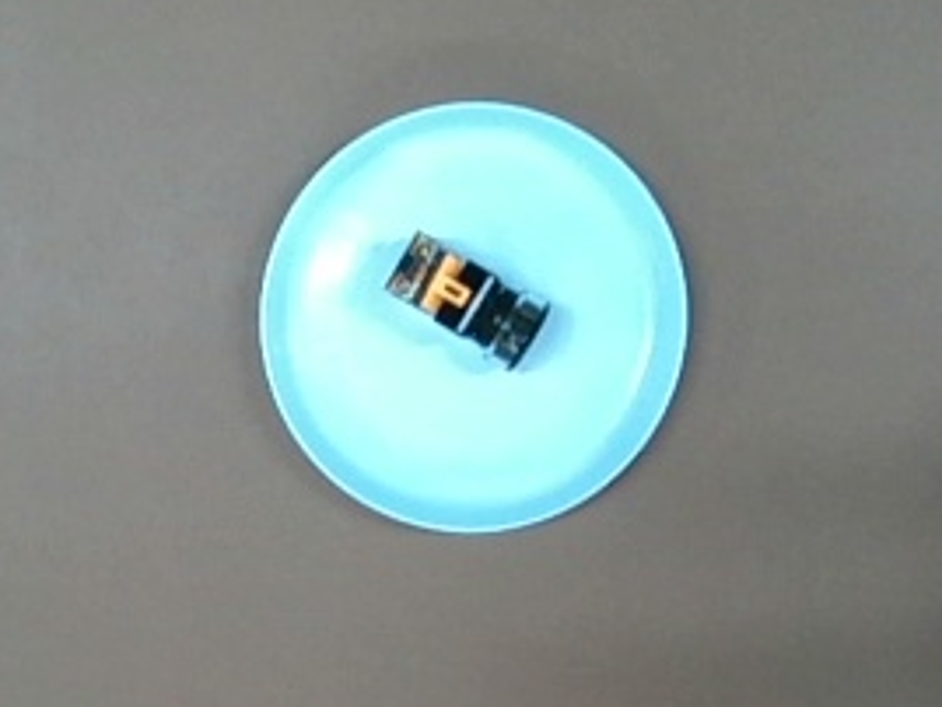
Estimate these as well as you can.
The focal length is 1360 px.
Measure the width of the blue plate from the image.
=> 18.5cm
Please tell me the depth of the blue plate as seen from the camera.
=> 61.2cm
